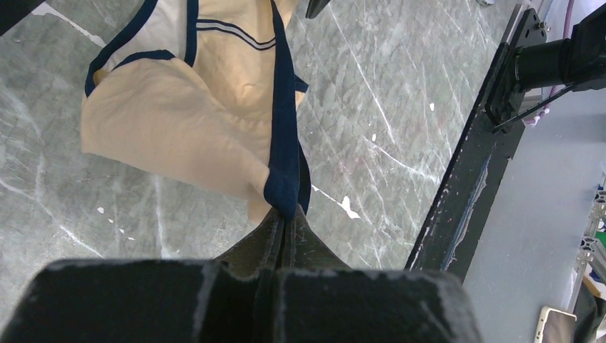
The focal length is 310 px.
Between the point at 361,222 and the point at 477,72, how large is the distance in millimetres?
284

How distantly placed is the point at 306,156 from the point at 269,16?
12.5cm

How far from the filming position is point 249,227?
0.275 metres

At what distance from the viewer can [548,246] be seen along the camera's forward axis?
591 mm

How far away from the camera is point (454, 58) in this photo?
1.333ft

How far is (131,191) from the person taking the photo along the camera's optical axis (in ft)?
0.739

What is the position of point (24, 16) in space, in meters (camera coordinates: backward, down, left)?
(-0.189, -0.096, 0.171)

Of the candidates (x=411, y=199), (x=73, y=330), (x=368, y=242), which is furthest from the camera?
(x=411, y=199)

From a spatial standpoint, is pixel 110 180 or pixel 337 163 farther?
pixel 337 163

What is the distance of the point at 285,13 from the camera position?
0.267 m

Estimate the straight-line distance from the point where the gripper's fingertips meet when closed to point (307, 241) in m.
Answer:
0.056

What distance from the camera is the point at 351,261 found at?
0.340 m

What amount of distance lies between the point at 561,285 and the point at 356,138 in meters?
0.634

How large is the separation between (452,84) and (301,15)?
23.6 centimetres

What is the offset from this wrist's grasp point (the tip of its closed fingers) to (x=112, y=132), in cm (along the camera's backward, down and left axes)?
(-1.6, -3.9, 9.6)

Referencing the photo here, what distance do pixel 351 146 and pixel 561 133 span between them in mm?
515

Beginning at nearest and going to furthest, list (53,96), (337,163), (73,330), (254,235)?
(73,330)
(254,235)
(53,96)
(337,163)

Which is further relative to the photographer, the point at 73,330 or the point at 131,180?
the point at 131,180

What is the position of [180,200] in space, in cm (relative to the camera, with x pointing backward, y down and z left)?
(-24.4, 2.1, 9.6)

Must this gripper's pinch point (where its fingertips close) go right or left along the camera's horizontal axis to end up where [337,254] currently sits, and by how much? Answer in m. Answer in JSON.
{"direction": "right", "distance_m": 0.044}

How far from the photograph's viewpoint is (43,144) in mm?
198

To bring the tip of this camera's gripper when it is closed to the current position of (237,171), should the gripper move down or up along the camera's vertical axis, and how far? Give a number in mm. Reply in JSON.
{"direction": "up", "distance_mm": 19}

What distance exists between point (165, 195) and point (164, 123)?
0.321 ft

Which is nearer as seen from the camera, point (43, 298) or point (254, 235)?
point (43, 298)

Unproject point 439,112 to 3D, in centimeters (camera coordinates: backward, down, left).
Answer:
(-39.7, -7.9, -17.7)

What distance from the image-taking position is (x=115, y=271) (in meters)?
0.033

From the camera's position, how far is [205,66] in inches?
8.87
